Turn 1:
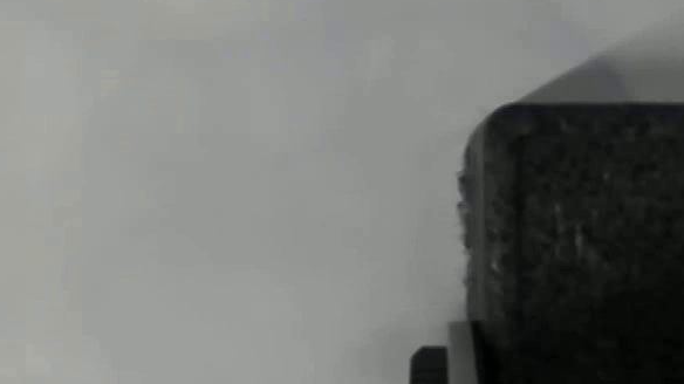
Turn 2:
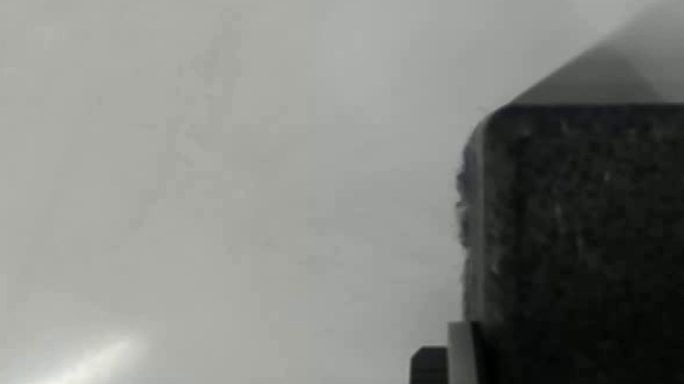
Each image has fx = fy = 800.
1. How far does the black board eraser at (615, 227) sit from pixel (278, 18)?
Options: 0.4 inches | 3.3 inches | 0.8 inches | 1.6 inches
3.3 inches
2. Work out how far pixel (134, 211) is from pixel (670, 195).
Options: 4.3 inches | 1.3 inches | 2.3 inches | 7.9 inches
4.3 inches
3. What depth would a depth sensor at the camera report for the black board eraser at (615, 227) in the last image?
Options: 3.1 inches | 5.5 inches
5.5 inches
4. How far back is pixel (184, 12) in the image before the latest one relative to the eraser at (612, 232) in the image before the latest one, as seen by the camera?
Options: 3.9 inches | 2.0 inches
2.0 inches
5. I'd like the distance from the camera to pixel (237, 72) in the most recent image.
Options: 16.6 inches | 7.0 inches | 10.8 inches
7.0 inches
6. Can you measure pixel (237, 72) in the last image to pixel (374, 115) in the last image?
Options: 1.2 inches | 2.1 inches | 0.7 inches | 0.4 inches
1.2 inches
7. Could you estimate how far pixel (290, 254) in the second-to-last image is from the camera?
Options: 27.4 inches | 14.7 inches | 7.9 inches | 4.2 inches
7.9 inches
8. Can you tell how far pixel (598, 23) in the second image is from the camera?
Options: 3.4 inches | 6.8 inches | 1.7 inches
6.8 inches
